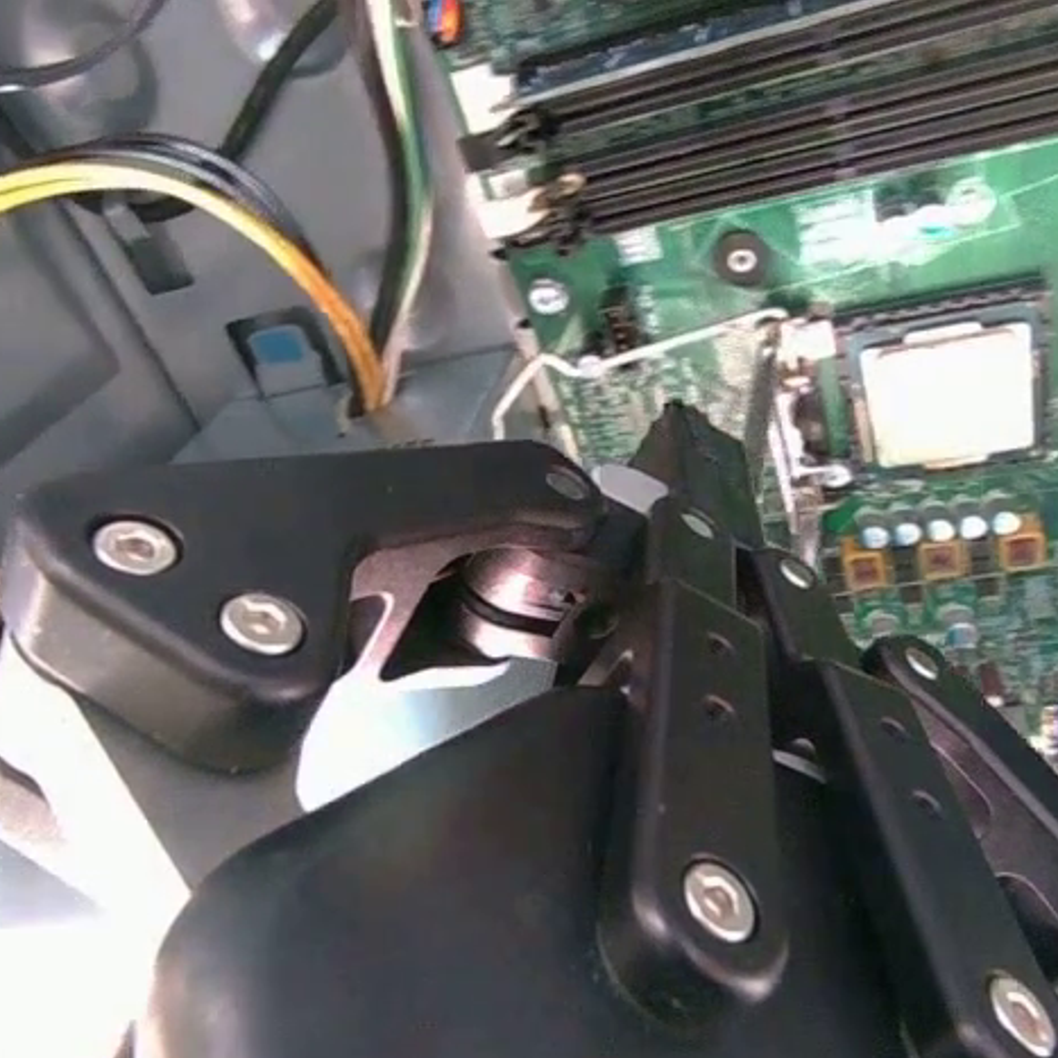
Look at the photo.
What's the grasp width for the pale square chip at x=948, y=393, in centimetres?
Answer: 3.5 cm.
